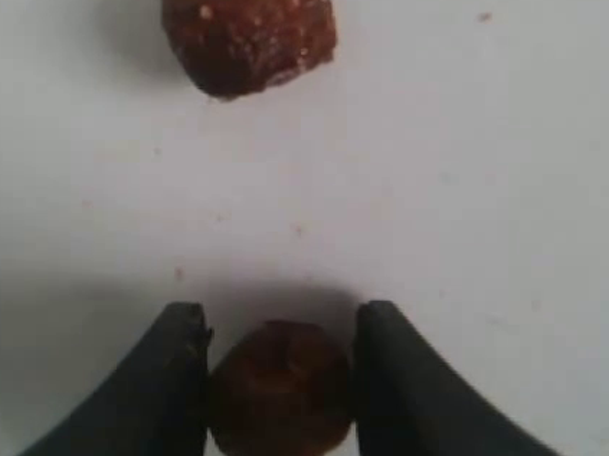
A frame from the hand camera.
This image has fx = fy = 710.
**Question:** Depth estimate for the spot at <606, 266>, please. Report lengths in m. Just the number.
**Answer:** 0.121

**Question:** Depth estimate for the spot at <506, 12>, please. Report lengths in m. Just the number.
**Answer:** 0.109

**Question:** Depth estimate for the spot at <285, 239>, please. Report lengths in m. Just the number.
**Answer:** 0.128

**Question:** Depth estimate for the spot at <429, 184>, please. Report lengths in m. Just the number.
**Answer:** 0.120

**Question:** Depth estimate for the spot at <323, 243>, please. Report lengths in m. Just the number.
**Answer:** 0.127

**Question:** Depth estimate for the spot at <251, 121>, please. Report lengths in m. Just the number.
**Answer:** 0.121

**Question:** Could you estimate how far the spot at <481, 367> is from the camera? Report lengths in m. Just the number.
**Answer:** 0.131

